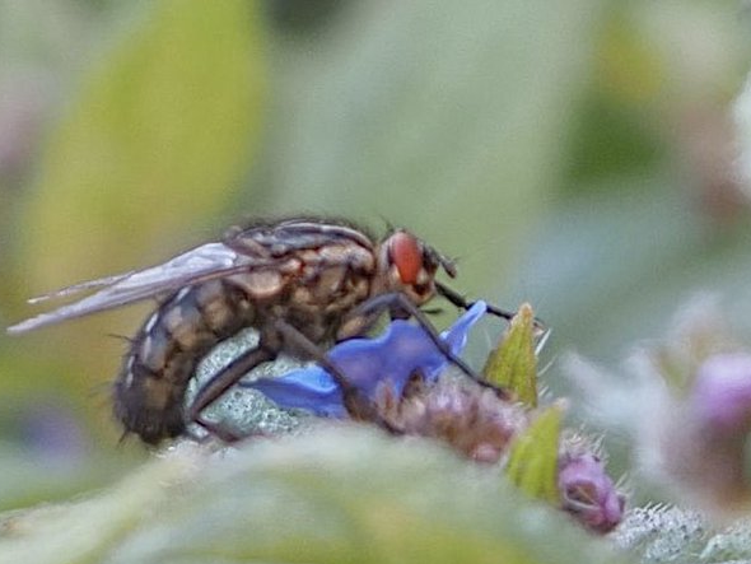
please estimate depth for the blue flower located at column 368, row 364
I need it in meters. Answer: 0.102 m
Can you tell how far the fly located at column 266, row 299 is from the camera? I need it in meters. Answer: 0.115 m
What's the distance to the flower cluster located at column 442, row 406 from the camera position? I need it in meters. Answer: 0.093 m
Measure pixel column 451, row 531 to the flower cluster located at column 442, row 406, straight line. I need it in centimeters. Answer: 1.9 cm
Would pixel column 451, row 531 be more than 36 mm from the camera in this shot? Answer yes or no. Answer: Yes
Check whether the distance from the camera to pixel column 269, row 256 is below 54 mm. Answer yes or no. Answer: No
